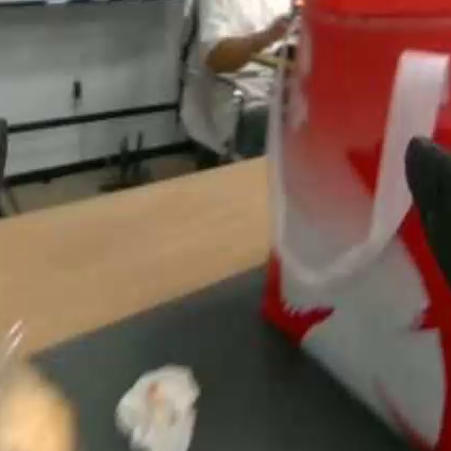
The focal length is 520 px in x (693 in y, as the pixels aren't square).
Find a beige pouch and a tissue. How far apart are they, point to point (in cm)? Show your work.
Beige pouch: at (17, 430), depth ≈ 33.2 cm
Tissue: at (160, 412), depth ≈ 40.2 cm
Gap in the image plane ≈ 9.3 cm
Depth gap = 40.2 - 33.2 = 7.0 cm
Straight-line distance = sqrt(gap in the image plane^2 + depth gap^2) = sqrt(9.3^2 + 7.0^2) = 11.6 cm
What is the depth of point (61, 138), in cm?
313.2
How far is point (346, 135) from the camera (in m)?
0.336
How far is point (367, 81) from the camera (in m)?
0.312
